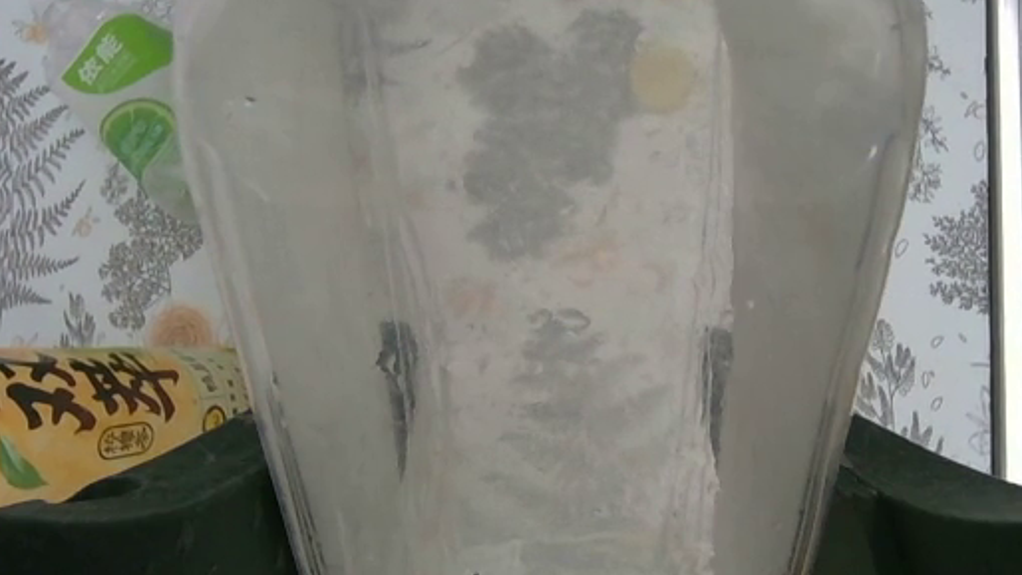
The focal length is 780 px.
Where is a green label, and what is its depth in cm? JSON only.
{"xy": [128, 46], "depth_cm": 36.4}
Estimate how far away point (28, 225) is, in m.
0.433
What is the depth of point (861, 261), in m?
0.321
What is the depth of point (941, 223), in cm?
32.0
